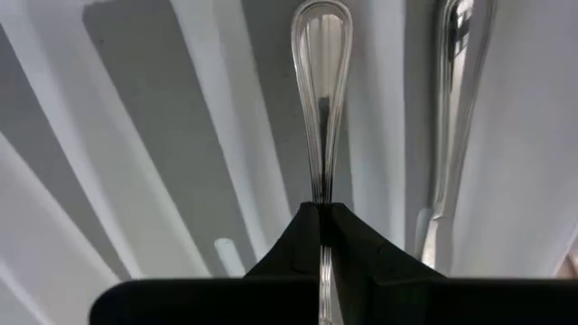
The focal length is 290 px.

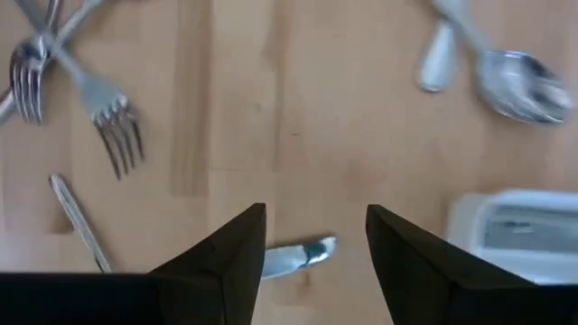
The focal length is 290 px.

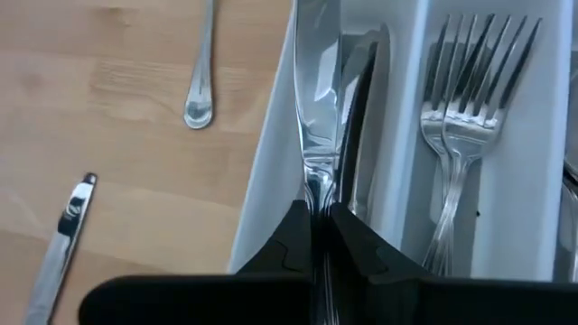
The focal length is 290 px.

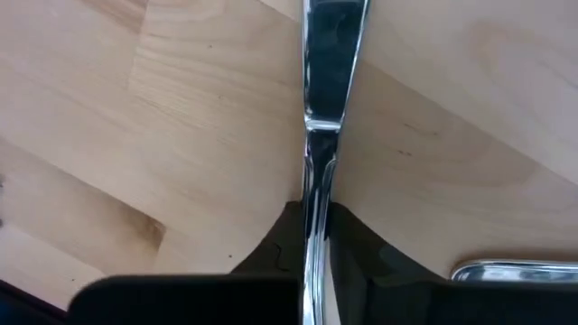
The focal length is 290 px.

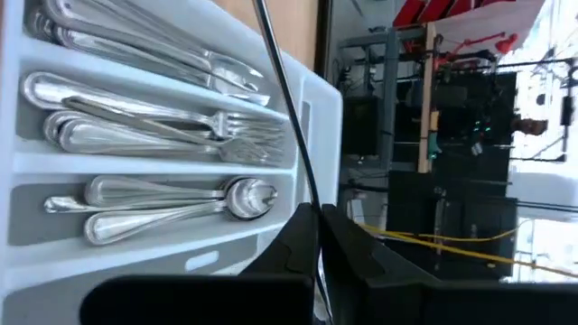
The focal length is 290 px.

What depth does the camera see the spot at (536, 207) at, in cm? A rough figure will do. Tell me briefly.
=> Around 321 centimetres.
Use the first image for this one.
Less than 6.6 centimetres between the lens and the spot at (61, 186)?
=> no
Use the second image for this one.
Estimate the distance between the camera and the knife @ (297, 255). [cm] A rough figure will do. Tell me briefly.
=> It's about 20 centimetres away.
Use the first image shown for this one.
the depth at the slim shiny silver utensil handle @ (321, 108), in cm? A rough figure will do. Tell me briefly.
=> About 11 centimetres.
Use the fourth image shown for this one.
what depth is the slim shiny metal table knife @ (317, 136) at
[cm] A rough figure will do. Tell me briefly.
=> Approximately 8 centimetres.
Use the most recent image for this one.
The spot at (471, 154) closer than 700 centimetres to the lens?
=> yes
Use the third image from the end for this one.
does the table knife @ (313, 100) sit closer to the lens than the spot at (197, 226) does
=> yes
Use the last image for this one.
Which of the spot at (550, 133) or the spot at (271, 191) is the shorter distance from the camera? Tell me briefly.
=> It looks like the spot at (271, 191) is nearer.
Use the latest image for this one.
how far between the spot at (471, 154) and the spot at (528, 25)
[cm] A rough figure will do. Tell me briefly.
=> Roughly 126 centimetres.
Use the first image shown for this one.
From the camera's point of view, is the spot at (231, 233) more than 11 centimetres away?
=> yes
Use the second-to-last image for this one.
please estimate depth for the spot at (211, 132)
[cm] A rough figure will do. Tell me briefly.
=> About 8 centimetres from the camera.
